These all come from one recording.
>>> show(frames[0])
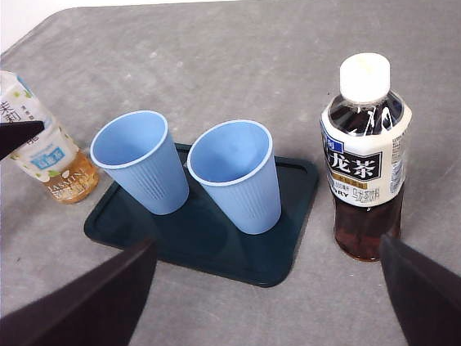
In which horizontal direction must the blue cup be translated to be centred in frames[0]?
right

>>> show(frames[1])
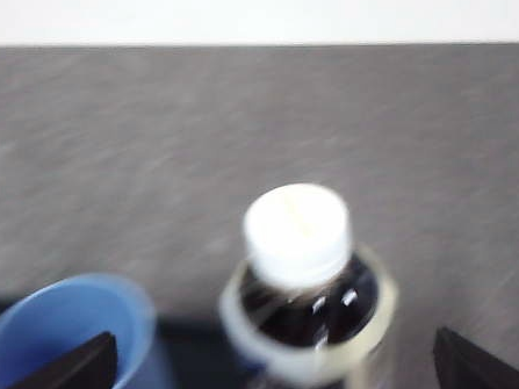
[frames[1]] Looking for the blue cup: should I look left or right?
left

